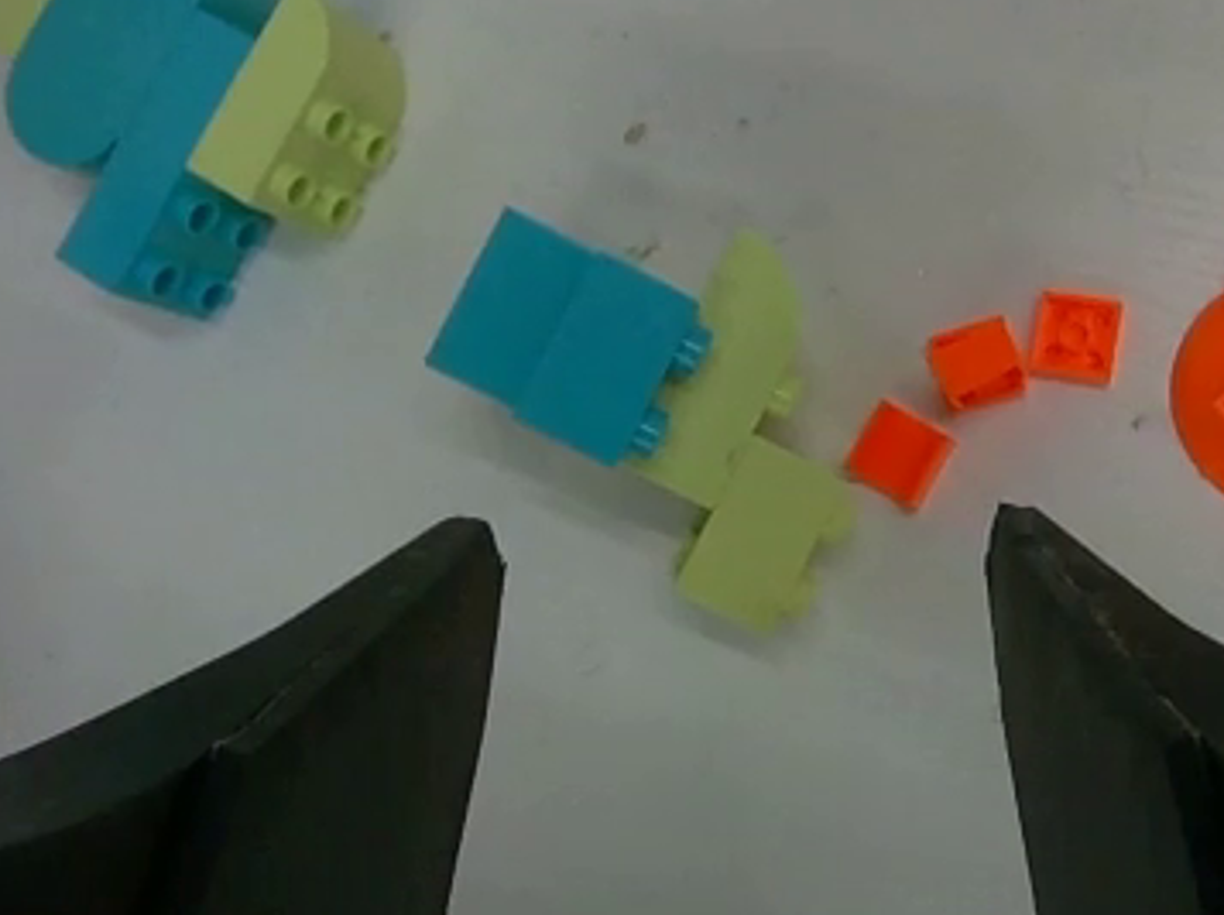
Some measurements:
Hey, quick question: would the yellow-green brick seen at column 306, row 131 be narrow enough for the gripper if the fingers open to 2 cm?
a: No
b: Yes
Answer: a
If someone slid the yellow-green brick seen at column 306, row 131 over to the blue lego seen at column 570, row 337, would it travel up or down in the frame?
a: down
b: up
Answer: a
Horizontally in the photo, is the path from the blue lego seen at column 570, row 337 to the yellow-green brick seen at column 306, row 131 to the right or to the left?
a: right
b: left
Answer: b
